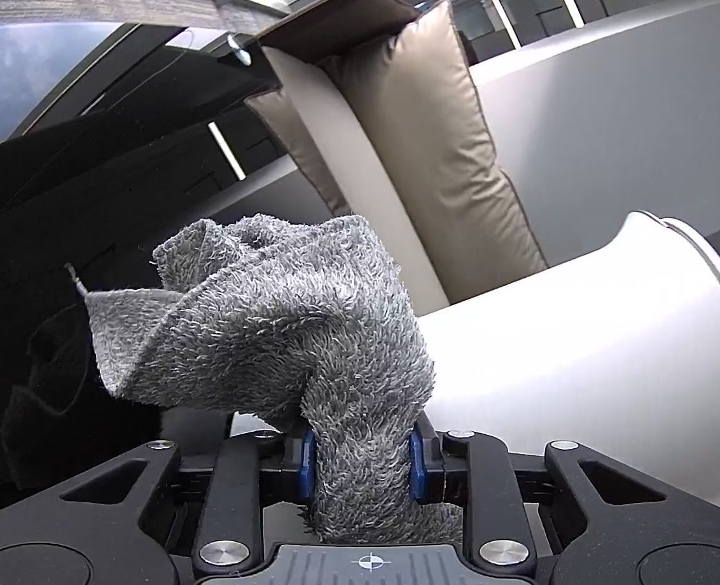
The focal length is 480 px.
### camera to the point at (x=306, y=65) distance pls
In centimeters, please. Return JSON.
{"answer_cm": 98.6}

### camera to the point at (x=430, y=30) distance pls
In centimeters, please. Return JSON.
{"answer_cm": 115.0}

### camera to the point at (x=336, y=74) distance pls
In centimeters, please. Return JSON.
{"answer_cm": 124.1}

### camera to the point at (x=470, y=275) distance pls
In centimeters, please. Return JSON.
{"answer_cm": 145.1}

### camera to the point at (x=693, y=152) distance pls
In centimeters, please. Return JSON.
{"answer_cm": 148.4}

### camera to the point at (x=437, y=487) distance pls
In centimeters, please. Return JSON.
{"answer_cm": 10.0}

